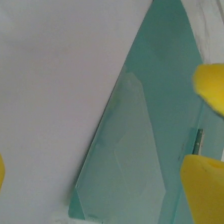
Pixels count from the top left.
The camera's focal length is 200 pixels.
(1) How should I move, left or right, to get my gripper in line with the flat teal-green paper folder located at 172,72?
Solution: right
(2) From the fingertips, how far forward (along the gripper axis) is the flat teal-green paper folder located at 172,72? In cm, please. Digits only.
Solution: 21.8
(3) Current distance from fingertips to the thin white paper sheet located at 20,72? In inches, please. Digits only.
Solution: 3.3
